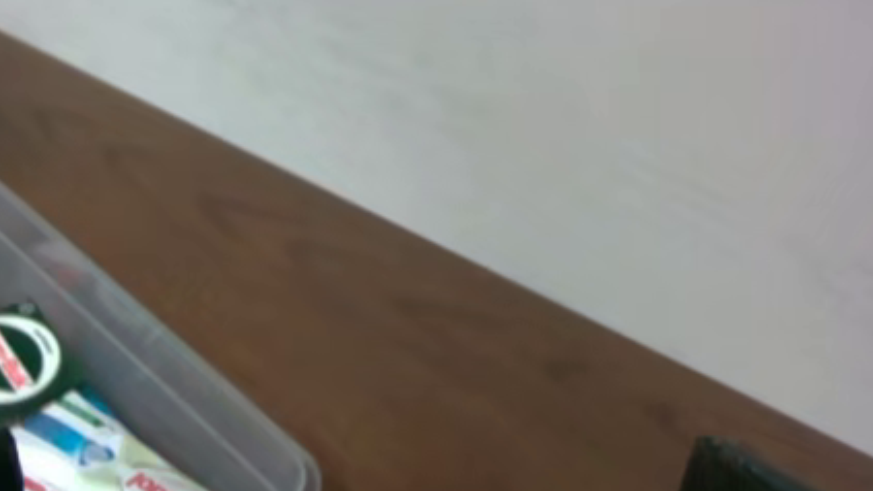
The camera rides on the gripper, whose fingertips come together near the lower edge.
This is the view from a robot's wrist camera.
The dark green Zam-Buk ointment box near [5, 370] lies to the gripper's left.
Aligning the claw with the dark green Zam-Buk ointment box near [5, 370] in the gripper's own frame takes 0.182 meters to the left and 0.135 meters down.
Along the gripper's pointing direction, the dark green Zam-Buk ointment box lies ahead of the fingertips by 0.218 meters.
